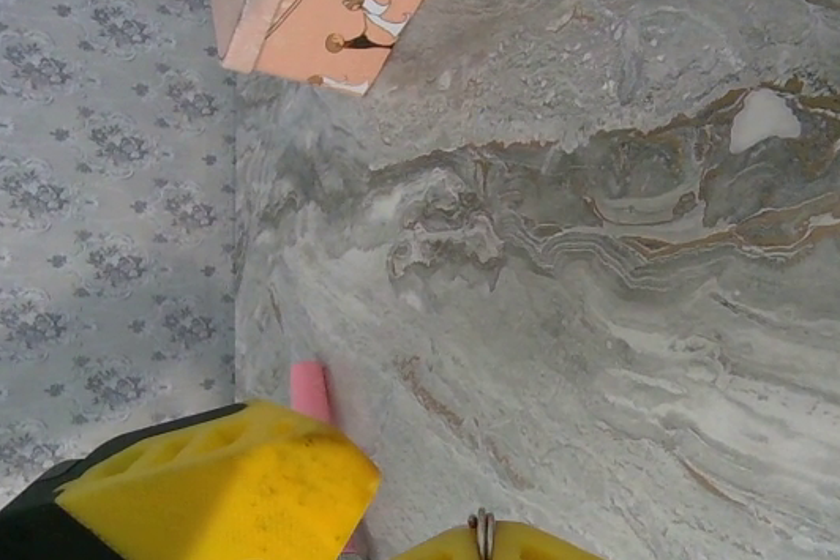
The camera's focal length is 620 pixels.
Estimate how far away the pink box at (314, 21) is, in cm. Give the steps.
Real size ≈ 10.7 cm
Edge pixels: (213, 21), (406, 21)
Size in the image = 406 − 213 = 193 px
Distance = focal length × real size ÷ size in the image = 620 × 10.7 ÷ 193 = 34.4 cm
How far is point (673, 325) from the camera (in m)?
0.207
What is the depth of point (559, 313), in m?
0.248
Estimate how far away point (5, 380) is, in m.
0.514
